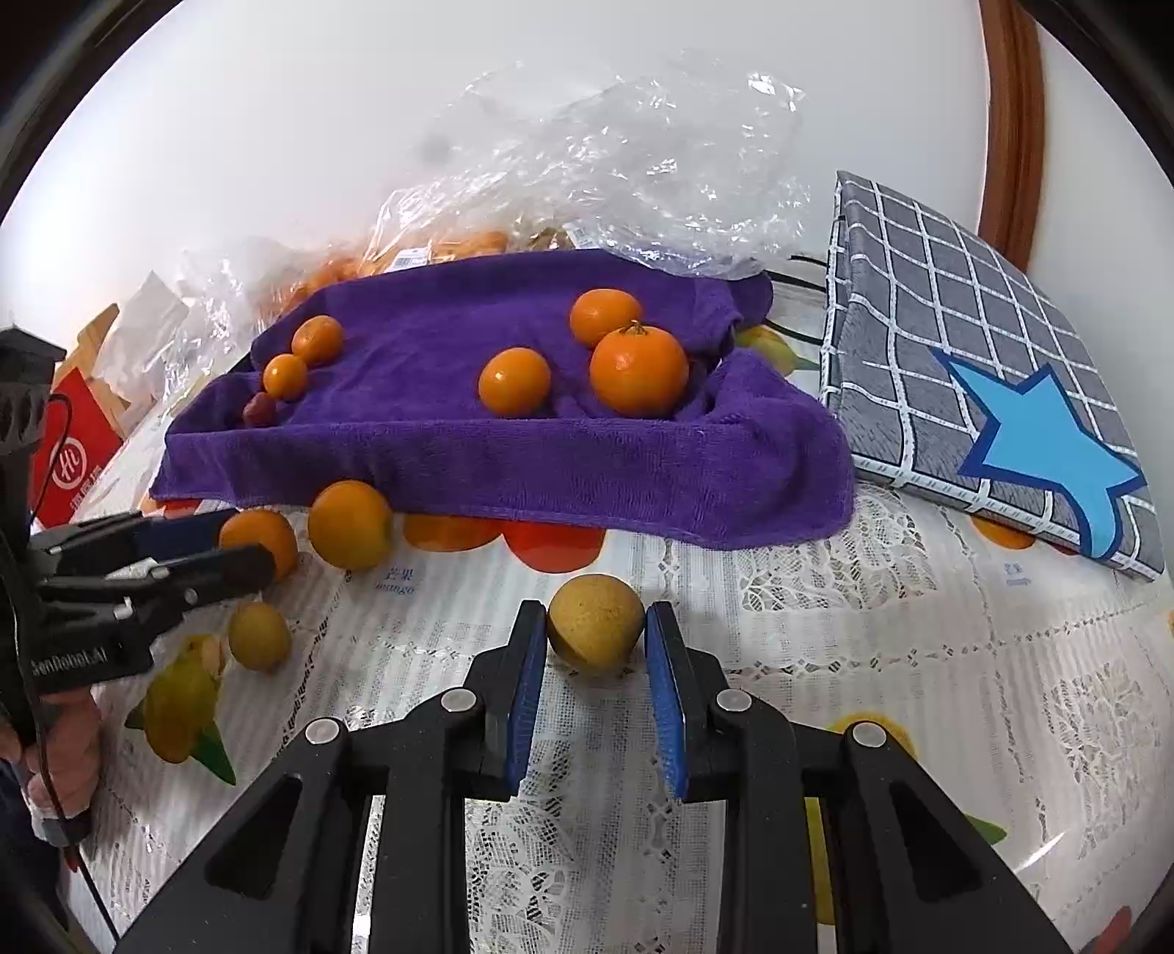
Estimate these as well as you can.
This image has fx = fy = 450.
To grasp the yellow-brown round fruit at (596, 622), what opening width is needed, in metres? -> Just about 0.025 metres.
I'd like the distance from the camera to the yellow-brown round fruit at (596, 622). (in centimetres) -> 10.8 centimetres or so.
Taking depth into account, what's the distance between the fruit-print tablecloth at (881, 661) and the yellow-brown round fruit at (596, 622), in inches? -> Estimated: 3.7 inches.
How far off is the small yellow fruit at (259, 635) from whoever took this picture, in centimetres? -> The camera is 12.1 centimetres from the small yellow fruit at (259, 635).
